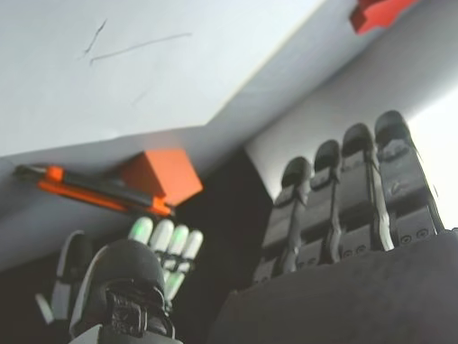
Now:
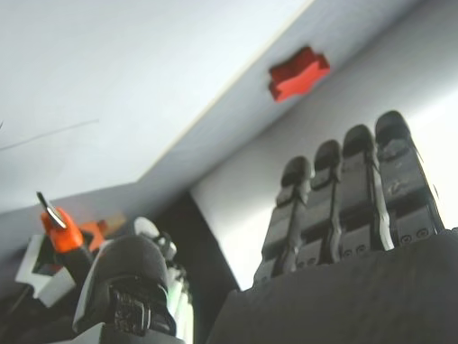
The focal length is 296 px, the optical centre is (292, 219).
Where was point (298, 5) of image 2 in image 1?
out of view
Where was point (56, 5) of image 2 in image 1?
out of view
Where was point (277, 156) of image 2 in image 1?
[341, 107]
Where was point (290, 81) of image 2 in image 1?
[378, 6]
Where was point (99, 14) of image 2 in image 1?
out of view
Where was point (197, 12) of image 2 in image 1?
out of view
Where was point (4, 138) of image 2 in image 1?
[104, 43]
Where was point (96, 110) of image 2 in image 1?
[191, 20]
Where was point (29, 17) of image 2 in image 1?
out of view
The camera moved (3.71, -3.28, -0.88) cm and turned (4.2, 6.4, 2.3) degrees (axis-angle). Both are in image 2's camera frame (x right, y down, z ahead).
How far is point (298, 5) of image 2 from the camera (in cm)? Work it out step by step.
In image 1: out of view, so can't triangulate
Depth by eye ≈ 18.9 cm
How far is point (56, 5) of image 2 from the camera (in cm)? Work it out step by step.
In image 1: out of view, so can't triangulate
Depth by eye ≈ 10.6 cm
